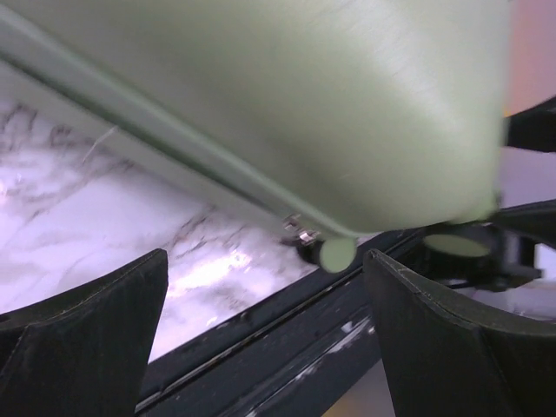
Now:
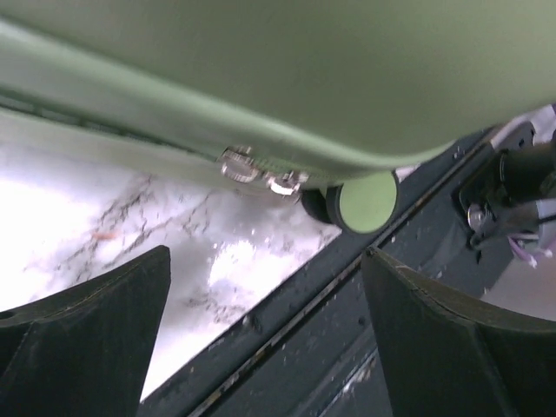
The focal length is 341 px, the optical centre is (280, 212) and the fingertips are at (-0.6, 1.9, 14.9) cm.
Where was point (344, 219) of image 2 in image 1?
[322, 261]
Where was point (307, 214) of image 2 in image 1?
[298, 253]
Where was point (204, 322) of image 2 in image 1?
[223, 307]
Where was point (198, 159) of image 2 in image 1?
[267, 213]
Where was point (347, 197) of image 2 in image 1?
[328, 249]
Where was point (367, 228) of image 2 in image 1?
[335, 270]
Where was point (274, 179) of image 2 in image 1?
[306, 232]
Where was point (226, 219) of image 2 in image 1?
[249, 244]
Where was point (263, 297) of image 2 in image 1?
[258, 301]
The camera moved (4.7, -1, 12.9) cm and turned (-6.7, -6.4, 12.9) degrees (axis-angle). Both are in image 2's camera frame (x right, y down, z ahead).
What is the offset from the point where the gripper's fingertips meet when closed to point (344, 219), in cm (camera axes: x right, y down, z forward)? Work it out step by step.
In image 1: (322, 261)
Lens distortion: small
Corrected for the turn = (322, 261) rotated by (6.7, 6.4, -12.9) degrees = (366, 207)
Parallax in x = 366 - 344 = 22 px
Pixels from centre = 366 - 280 = 86 px
Depth = (focal length * move right - pixels from centre * move ahead) / parallax = (341 * 4.7 - 86 * 12.9) / 22 = (1602.7 - 1109.4) / 22 = 493.3 / 22 = 22.4 cm
Right of the camera = (x - centre x) * depth / focal length = (344 - 280) * 22.4 / 341 = 4.2 cm
Down from the camera = (y - centre y) * depth / focal length = (219 - 212) * 22.4 / 341 = 0.5 cm
From the fingertips = (right, down, depth) - fingertips = (4.2, 0.5, 22.4) - (-0.6, 1.9, 14.9) = (4.8, -1.4, 7.5) cm
Between the fingers? no
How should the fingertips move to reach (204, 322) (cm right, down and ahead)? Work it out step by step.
In image 1: (223, 307)
Lens distortion: small
Corrected for the turn = (223, 307) rotated by (6.7, 6.4, -12.9) degrees = (280, 271)
Parallax in x = 280 - 204 = 76 px
Pixels from centre = 280 - 280 = 0 px
Depth = (focal length * move right - pixels from centre * move ahead) / parallax = (341 * 4.7 - 0 * 12.9) / 76 = (1602.7 - 0) / 76 = 1602.7 / 76 = 21.1 cm
Right of the camera = (x - centre x) * depth / focal length = (204 - 280) * 21.1 / 341 = -4.7 cm
Down from the camera = (y - centre y) * depth / focal length = (322 - 212) * 21.1 / 341 = 6.8 cm
From the fingertips = (right, down, depth) - fingertips = (-4.7, 6.8, 21.1) - (-0.6, 1.9, 14.9) = (-4.1, 4.9, 6.2) cm
Between the fingers? no
